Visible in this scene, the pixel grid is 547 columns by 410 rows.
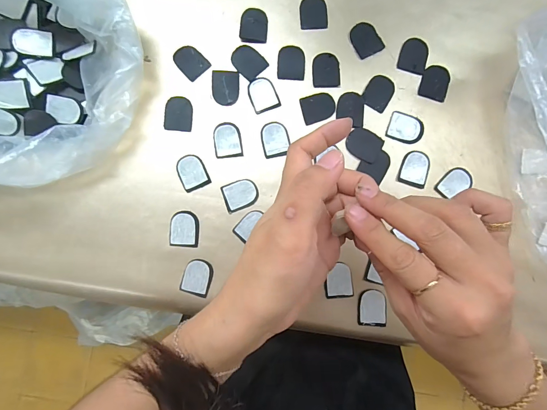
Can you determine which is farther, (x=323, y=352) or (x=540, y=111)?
(x=323, y=352)

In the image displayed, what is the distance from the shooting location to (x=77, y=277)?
30.9 cm

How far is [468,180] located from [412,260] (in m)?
0.181

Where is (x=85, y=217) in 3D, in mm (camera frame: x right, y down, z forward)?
(-187, 12, 310)

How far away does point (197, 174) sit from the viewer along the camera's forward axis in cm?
30.7

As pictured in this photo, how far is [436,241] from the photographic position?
17.3 centimetres

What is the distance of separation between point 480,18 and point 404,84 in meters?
0.098

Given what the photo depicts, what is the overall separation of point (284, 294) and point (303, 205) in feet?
0.152

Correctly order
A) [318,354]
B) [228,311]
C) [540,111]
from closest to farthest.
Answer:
1. [228,311]
2. [540,111]
3. [318,354]

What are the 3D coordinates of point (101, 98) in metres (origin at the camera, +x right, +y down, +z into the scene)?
(-0.156, -0.097, 0.280)

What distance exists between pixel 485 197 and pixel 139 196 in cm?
28.6

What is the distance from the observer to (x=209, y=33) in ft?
1.021

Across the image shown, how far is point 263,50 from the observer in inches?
12.24

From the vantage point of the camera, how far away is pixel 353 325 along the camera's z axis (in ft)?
0.997

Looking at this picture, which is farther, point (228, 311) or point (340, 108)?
point (340, 108)

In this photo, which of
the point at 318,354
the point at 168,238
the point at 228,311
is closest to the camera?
the point at 228,311

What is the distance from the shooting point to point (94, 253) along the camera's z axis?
31.0cm

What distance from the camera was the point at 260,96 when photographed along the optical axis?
0.309m

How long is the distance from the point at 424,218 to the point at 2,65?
14.55 inches

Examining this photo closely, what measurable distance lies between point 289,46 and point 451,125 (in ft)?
0.588

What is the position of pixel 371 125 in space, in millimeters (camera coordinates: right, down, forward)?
(97, -79, 309)

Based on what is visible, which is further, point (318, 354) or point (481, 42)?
point (318, 354)

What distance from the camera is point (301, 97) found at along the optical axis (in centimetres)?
31.0
